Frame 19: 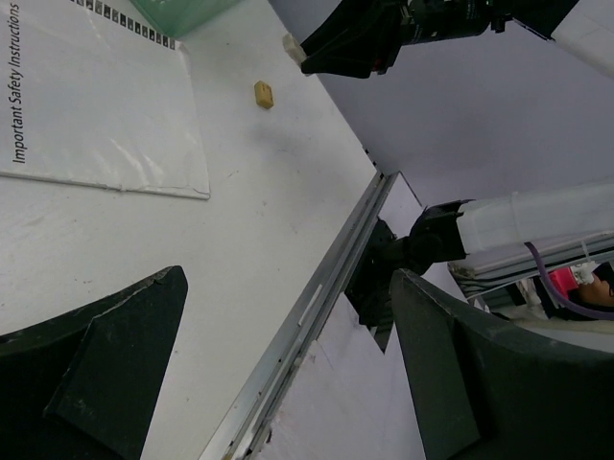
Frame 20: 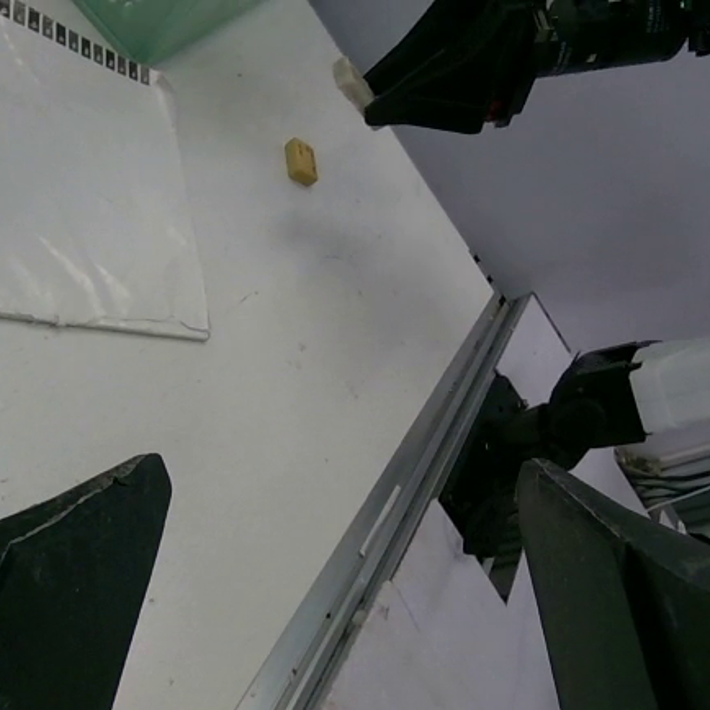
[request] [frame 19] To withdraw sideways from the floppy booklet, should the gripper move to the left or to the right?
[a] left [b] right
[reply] b
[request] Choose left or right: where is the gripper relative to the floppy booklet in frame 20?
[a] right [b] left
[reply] a
